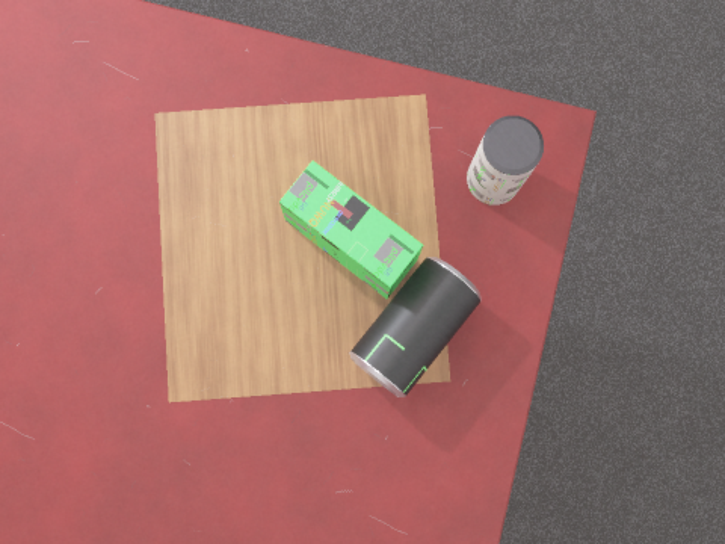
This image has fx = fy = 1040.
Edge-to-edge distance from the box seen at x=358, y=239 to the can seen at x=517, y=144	84 millimeters
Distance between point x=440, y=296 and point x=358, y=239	92 millimeters
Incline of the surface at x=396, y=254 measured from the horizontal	0°
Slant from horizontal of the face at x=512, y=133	0°
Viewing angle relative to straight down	8°
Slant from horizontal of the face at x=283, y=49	0°
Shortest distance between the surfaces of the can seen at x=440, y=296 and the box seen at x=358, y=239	5 millimeters
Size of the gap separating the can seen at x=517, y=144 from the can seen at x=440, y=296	78 millimeters
